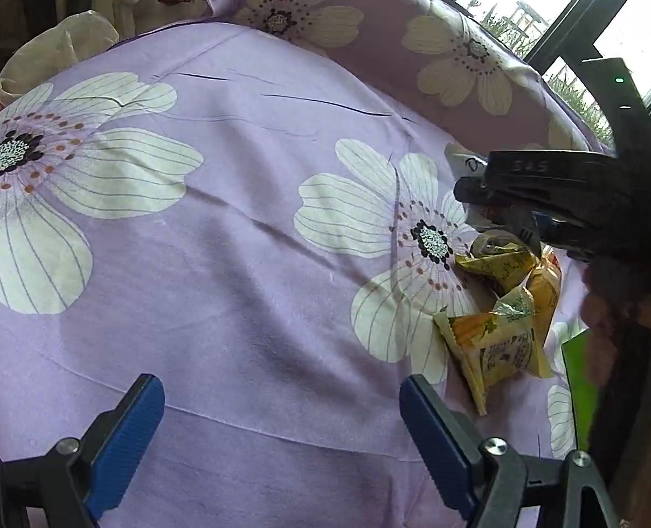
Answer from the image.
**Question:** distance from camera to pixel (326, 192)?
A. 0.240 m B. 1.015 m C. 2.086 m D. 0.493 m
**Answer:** A. 0.240 m

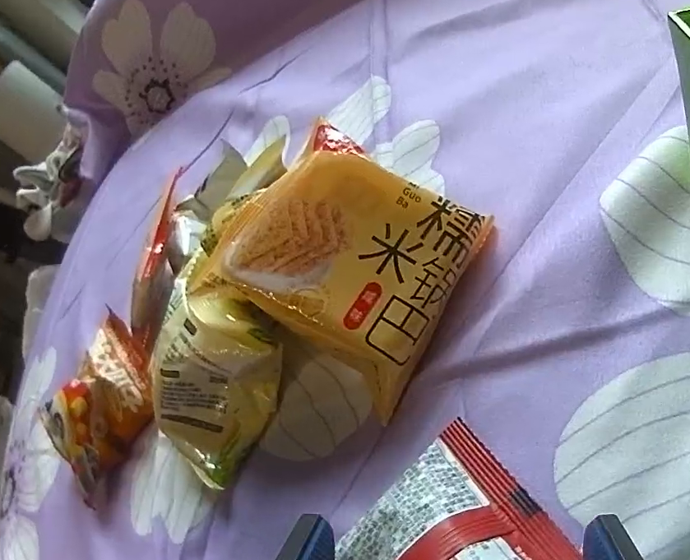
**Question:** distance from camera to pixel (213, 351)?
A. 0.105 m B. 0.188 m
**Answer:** B. 0.188 m

